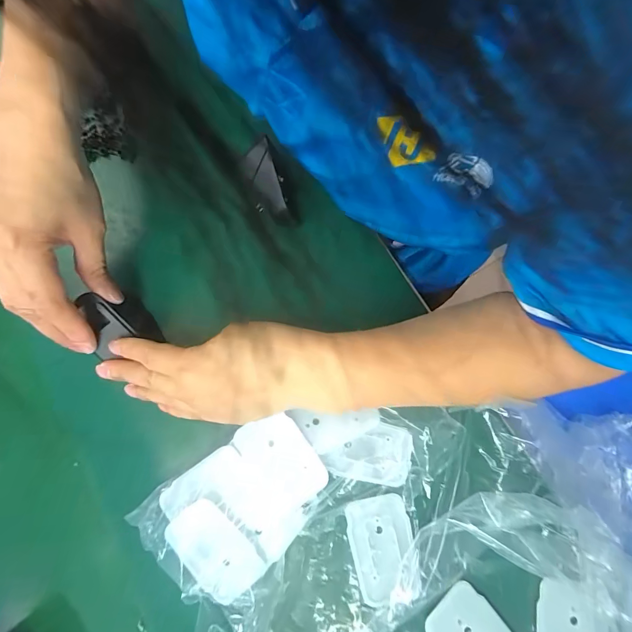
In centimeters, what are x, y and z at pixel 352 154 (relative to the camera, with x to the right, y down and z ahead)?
(2.2, -9.6, 20.5)

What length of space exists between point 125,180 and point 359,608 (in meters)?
0.396

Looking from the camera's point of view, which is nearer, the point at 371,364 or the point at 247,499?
the point at 371,364

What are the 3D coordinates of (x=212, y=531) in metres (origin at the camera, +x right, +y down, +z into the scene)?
(-0.073, 0.153, 0.244)

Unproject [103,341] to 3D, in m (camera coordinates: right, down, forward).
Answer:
(-0.157, 0.019, 0.255)

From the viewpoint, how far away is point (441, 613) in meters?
0.239

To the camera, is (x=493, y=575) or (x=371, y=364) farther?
(x=493, y=575)

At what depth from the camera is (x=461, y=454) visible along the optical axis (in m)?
0.259

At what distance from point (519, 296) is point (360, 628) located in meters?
0.250

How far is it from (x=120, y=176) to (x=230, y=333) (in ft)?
0.712

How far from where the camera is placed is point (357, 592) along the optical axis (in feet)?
0.805

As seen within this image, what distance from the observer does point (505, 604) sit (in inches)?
9.49

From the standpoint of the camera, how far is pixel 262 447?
0.841ft

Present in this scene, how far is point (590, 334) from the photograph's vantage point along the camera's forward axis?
7.54 inches

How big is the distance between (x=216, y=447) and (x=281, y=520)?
70 mm

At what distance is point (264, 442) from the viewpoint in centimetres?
25.8

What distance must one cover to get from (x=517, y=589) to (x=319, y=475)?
15.7cm

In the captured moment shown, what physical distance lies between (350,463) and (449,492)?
75mm

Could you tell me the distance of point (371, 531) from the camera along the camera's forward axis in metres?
0.254

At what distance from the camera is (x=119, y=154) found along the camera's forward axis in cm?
31.7

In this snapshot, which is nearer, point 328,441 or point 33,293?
point 33,293
